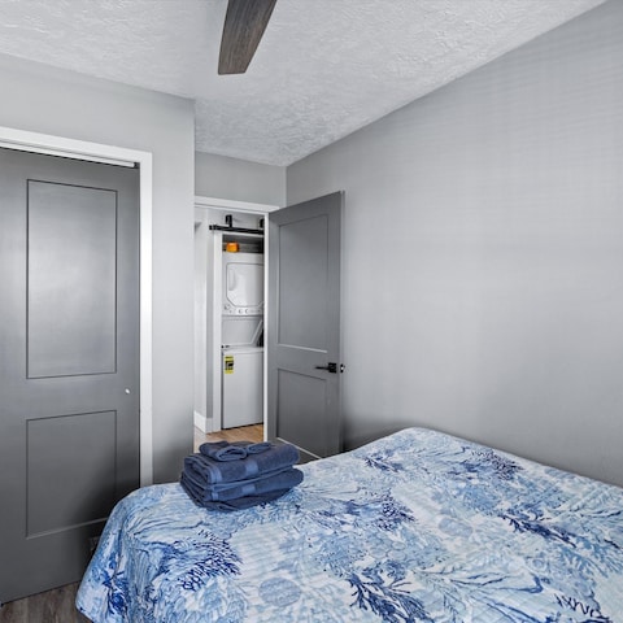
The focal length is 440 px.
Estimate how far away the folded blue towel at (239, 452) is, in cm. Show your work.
Opposite edges: (198, 448), (270, 448)
Actual size ~ 27.2 cm
Size in the image = 270 - 198 = 72 px
Depth = focal length * actual size / size in the image = 440 * 27.2 / 72 = 166.2 cm
